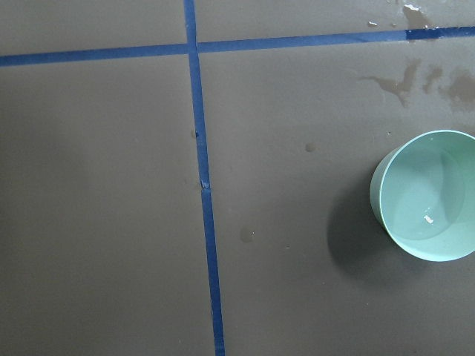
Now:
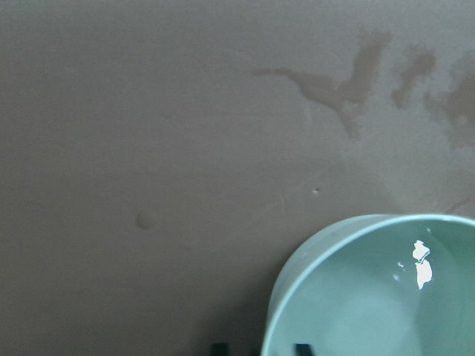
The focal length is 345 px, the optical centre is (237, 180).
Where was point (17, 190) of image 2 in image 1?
[254, 134]
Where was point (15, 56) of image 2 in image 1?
[256, 74]
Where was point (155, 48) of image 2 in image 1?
[316, 69]
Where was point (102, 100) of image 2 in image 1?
[292, 92]
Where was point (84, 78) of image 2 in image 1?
[285, 83]
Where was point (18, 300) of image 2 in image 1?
[251, 186]
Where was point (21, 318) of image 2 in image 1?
[252, 195]
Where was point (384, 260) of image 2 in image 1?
[423, 165]
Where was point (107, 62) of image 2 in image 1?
[295, 76]
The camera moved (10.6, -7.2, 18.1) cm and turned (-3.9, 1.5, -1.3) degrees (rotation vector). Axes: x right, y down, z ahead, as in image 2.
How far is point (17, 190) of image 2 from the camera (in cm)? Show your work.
In image 1: (254, 134)
Lens distortion: small
Corrected for the turn = (254, 134) rotated by (3.9, -1.5, 1.3) degrees = (246, 110)
Parallax in x = 246 - 17 = 229 px
Pixels from centre = 246 - 237 = 9 px
Depth = (focal length × move right - pixels from centre × move ahead) / parallax = (345 × 10.6 - 9 × 18.1) / 229 = (3657 - 162.9) / 229 = 3494.1 / 229 = 15.3 cm
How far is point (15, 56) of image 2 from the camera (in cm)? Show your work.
In image 1: (256, 74)
Lens distortion: small
Corrected for the turn = (256, 74) rotated by (3.9, -1.5, 1.3) degrees = (250, 48)
Parallax in x = 250 - 15 = 235 px
Pixels from centre = 250 - 237 = 13 px
Depth = (focal length × move right - pixels from centre × move ahead) / parallax = (345 × 10.6 - 13 × 18.1) / 235 = (3657 - 235.3) / 235 = 3421.7 / 235 = 14.6 cm
